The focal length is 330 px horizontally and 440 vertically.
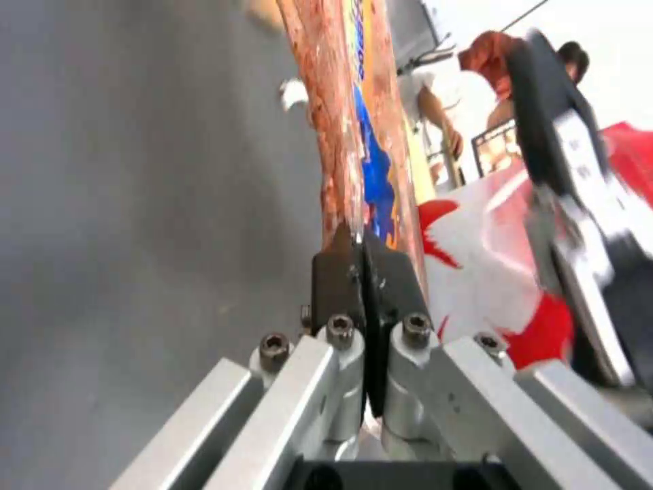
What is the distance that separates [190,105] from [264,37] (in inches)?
4.83

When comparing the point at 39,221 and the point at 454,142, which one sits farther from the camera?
the point at 454,142

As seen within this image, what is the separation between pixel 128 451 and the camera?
114 millimetres

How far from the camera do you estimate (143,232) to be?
0.459 ft

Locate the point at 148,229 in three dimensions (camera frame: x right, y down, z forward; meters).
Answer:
(-0.077, -0.006, 0.142)

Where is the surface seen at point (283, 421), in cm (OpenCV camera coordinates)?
(-0.9, 2.6, 6.6)

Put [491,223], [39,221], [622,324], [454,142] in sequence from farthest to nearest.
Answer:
[454,142] > [491,223] > [622,324] > [39,221]

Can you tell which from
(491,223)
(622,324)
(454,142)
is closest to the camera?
(622,324)

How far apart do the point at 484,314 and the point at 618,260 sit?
0.235 metres

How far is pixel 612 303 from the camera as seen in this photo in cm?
13.9

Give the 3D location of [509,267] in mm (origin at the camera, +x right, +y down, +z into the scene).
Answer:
(195, 15, 351)

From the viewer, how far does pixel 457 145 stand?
1.757m

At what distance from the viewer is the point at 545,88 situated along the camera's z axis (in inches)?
5.74

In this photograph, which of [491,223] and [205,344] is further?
[491,223]

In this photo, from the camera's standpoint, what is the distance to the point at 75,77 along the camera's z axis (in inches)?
5.25

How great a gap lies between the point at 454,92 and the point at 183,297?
6.800 feet

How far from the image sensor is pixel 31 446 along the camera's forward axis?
0.309 ft

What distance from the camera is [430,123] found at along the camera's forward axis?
1876mm

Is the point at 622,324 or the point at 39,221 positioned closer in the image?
the point at 39,221

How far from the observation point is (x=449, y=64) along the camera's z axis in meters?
2.015

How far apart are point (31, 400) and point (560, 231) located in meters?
0.213

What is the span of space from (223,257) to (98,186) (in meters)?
0.060
